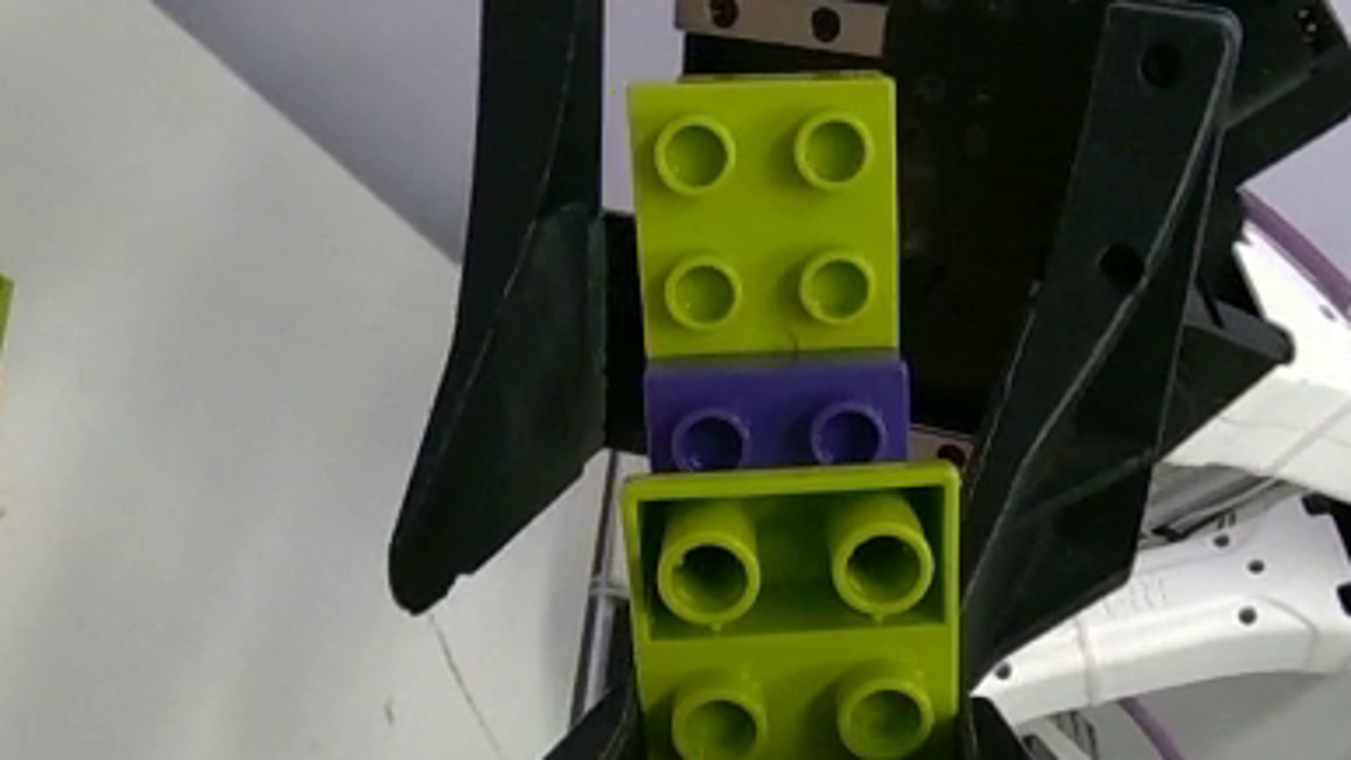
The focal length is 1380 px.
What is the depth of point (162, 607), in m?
0.47
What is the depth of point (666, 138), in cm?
12.6
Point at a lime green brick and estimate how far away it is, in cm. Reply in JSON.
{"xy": [764, 176], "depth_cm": 13.0}
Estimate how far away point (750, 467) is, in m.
0.13
